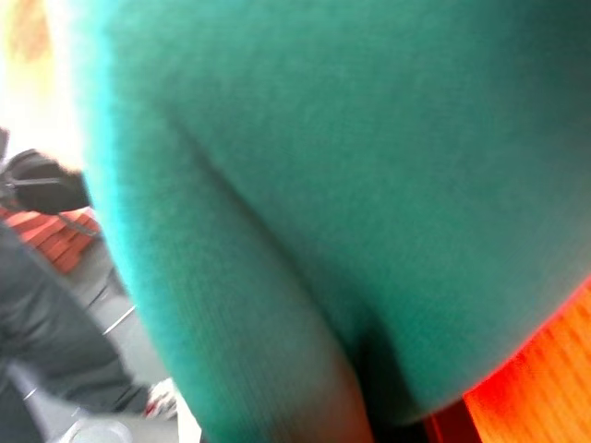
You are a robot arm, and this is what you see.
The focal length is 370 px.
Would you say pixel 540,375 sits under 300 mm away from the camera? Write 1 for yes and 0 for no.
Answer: 1
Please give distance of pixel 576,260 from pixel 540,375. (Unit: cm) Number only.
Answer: 8.9
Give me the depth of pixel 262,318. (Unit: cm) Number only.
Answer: 5.5
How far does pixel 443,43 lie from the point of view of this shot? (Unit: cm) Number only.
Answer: 5.1
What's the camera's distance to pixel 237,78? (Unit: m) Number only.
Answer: 0.051
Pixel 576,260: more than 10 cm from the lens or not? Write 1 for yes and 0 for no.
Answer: 0
